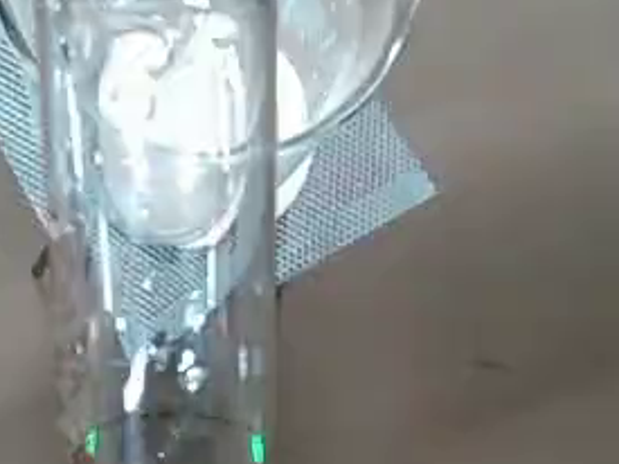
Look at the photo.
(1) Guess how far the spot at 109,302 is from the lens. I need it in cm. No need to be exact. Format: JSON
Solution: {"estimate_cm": 11}
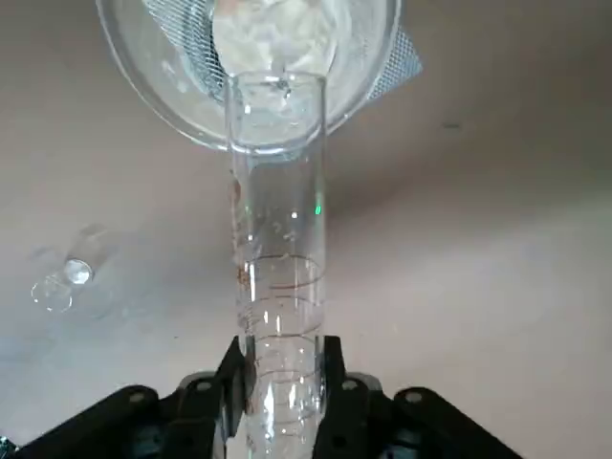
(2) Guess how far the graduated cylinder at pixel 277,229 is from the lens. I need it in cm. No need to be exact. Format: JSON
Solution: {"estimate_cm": 12}
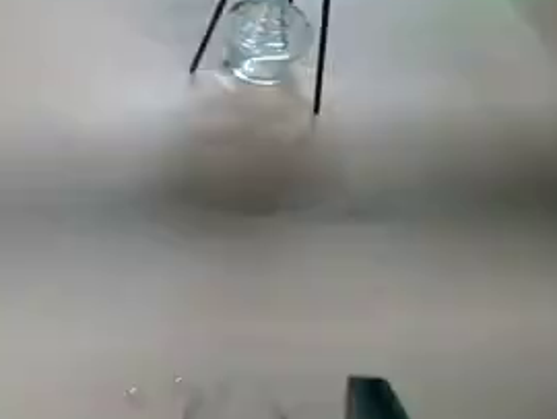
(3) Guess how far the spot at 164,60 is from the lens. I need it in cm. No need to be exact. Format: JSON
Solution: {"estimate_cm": 70}
